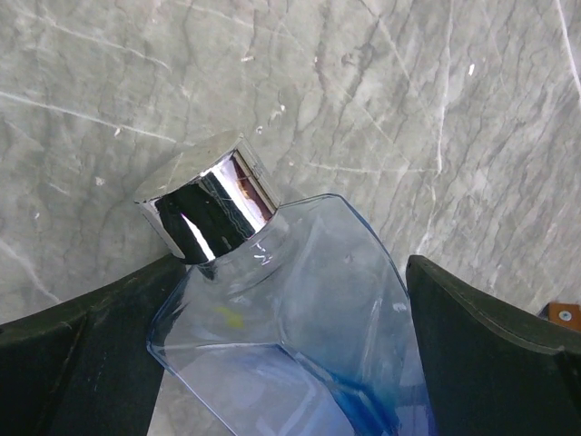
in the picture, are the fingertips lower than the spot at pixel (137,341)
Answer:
No.
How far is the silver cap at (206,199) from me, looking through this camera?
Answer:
103 mm.
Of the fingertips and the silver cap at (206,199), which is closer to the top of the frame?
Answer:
The silver cap at (206,199).
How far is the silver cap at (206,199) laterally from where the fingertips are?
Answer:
Left 21 mm.
